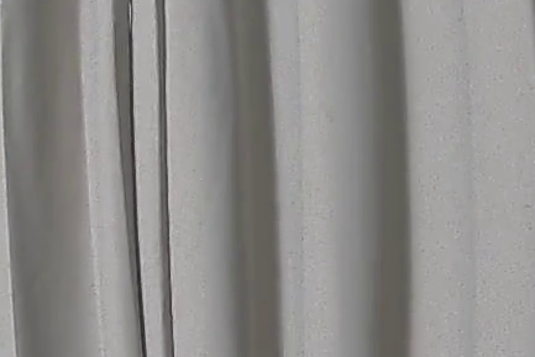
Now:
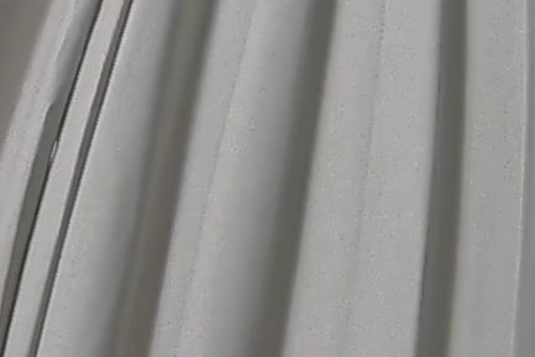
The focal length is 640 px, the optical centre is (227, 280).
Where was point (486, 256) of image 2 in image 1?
out of view
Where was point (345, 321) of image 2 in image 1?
[466, 114]
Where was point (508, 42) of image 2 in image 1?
out of view
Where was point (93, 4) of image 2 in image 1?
out of view
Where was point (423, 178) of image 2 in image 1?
out of view
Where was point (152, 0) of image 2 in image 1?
out of view
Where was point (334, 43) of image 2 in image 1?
out of view
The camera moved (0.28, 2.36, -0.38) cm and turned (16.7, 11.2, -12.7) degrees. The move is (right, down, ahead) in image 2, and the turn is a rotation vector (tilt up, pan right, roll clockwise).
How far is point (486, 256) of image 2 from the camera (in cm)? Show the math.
Same point in image 1: out of view, so can't triangulate
Estimated depth ≈ 83.2 cm
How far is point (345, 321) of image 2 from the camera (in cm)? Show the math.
Same point in image 1: (466, 114)
Lens distortion: too large to triangulate
Estimated depth ≈ 81.3 cm
